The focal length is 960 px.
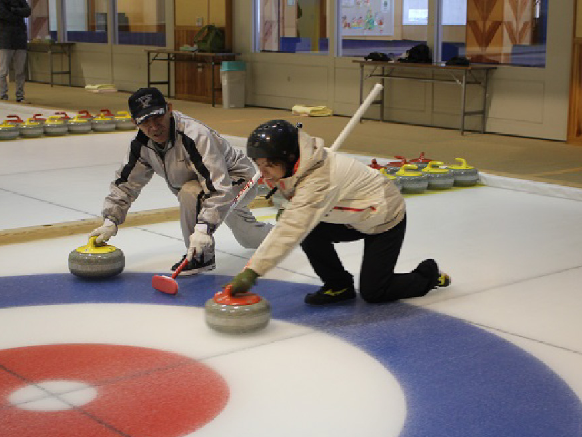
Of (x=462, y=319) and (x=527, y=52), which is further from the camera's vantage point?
(x=527, y=52)

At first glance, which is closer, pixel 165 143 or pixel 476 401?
pixel 476 401

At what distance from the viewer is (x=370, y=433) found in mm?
3318

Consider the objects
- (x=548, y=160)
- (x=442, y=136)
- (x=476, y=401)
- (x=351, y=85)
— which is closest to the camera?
(x=476, y=401)

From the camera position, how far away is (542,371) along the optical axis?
3.92 meters

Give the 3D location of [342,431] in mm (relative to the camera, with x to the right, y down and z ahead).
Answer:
(180, 741, 3336)

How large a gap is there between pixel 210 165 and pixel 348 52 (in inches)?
345

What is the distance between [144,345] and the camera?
167 inches

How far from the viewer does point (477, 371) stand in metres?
3.91

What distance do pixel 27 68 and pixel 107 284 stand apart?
16116 millimetres

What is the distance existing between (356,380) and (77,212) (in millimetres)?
3842

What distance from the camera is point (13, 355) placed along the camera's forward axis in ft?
13.5

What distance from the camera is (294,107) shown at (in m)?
13.7

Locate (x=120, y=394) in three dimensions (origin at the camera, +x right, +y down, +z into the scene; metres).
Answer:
(-0.65, 0.67, 3.66)

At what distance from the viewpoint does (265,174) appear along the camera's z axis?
4395 mm

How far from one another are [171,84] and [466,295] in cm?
1223

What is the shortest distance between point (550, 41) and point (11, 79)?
12321 mm

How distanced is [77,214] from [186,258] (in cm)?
228

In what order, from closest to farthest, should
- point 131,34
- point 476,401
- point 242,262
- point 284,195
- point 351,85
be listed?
1. point 476,401
2. point 284,195
3. point 242,262
4. point 351,85
5. point 131,34

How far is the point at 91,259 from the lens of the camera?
202 inches

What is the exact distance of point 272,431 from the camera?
3.33 meters

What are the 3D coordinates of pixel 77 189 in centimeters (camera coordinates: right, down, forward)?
(-182, -25, 815)

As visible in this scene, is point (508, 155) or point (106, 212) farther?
point (508, 155)
